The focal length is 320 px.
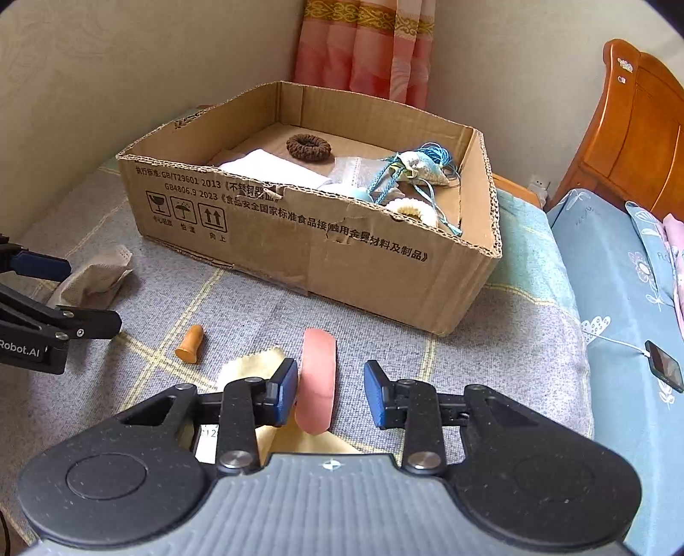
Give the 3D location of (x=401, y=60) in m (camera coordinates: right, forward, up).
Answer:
(0.170, 0.611, 0.571)

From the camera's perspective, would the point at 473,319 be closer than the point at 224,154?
Yes

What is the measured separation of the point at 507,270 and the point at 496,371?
108mm

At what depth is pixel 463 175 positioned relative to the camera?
31.2 centimetres

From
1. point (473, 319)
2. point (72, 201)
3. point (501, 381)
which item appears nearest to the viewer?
point (501, 381)

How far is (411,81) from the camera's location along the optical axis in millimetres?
708

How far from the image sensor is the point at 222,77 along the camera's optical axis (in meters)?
0.460

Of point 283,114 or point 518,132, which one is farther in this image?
point 518,132

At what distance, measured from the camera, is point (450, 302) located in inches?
6.65

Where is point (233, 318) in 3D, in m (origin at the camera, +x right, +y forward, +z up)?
(-0.061, 0.191, -0.016)

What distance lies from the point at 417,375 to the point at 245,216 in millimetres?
138

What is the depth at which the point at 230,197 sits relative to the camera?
166 mm

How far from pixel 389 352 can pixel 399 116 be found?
0.270m

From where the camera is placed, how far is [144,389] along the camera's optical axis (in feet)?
0.504

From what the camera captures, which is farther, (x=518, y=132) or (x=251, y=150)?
(x=518, y=132)

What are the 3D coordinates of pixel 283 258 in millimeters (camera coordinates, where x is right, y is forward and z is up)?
(-29, 187, 21)

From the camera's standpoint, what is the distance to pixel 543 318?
0.217m

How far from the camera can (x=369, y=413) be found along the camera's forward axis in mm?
164

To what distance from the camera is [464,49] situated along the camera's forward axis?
767mm

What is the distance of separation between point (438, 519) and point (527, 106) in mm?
1244

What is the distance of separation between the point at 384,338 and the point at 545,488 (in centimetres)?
15.4

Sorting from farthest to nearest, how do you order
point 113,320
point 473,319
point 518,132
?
point 518,132 > point 473,319 > point 113,320

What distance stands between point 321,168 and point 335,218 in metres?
0.161
